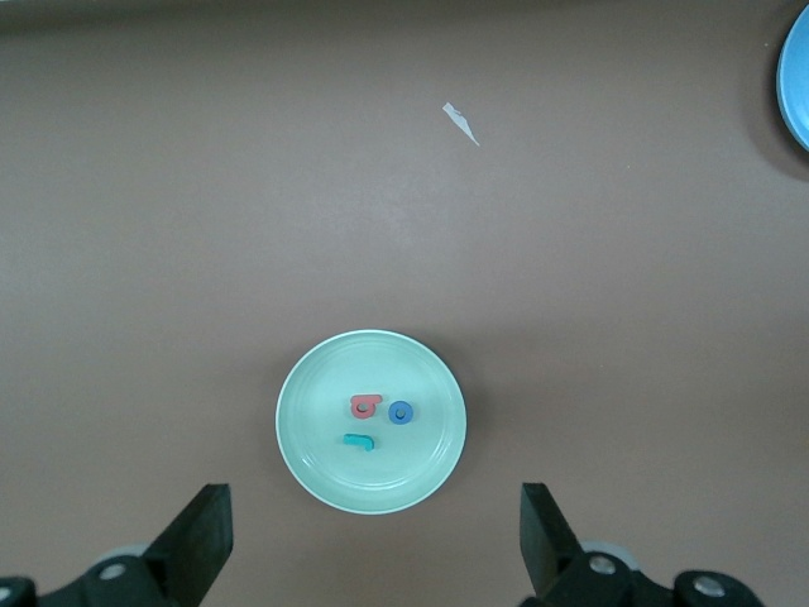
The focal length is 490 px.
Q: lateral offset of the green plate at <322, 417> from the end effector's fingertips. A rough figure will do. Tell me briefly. 82 mm left, roughly.
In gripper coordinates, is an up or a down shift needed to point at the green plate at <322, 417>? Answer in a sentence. Go down.
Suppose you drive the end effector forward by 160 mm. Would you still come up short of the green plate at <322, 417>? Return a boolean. True
